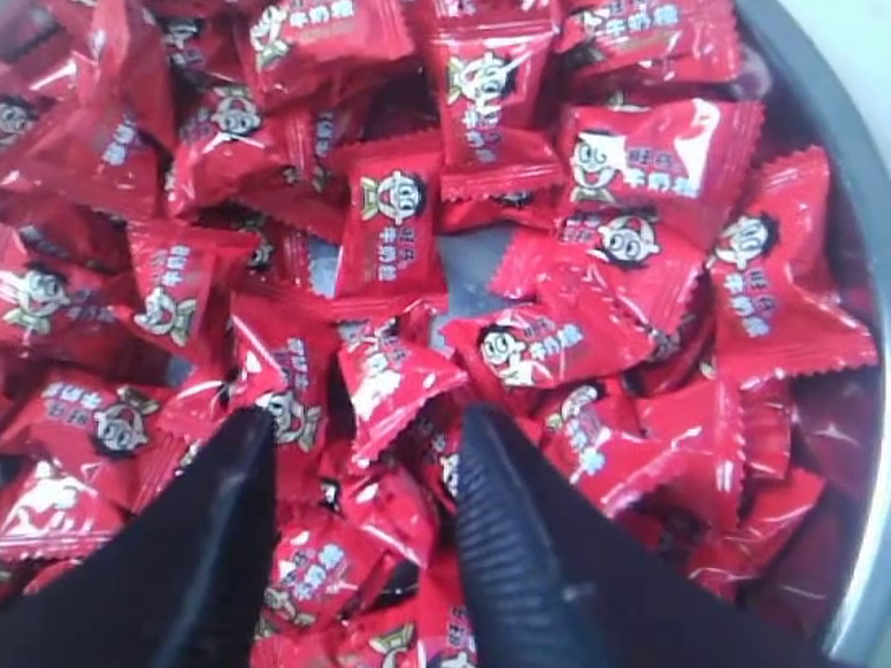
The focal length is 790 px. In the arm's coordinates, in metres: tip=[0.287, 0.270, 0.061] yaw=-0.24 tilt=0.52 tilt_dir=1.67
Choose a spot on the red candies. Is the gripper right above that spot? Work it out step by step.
Red candies: at (391, 220)
Going straight down, the gripper lands at: (401, 434)
Gap right in the picture ≈ -0.006 m
Gap up in the picture ≈ 0.048 m
Picture right, in the arm's axes = (cos(yaw), sin(yaw)) = (cos(-0.24), sin(-0.24)) = (0.971, -0.238)
Picture up, in the arm's axes = (-sin(yaw), cos(yaw)) = (0.238, 0.971)
Move = gap right · picture right + gap up · picture up = -0.006 · (0.971, -0.238) + 0.048 · (0.238, 0.971) = (0.006, 0.048) m
New position = tip + move = (0.287, 0.270) + (0.006, 0.048) = (0.293, 0.318) m
Length of the move = √(0.006² + 0.048²) = 0.048 m
Lined up (within 0.02 m)? 0.048 ≥ 0.02, so no
